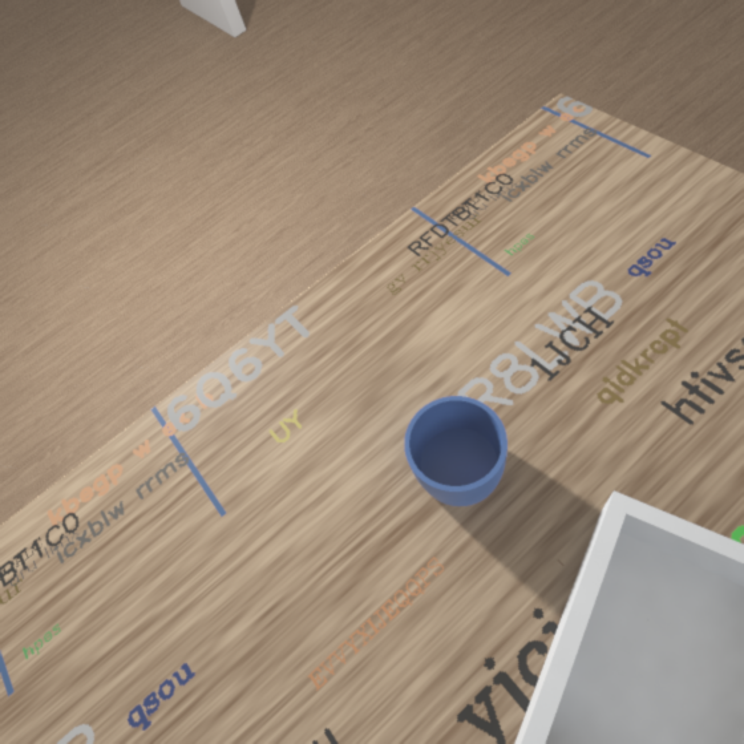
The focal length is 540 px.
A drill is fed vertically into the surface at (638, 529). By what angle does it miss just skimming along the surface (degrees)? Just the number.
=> 0
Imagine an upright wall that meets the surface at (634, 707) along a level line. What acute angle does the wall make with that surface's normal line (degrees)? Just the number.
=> 0
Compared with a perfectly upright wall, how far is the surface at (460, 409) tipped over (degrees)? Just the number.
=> 2
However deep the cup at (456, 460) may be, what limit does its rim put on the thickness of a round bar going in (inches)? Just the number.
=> 1.9
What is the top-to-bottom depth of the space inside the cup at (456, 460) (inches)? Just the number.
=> 1.3
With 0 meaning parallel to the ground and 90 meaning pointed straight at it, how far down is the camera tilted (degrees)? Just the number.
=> 58
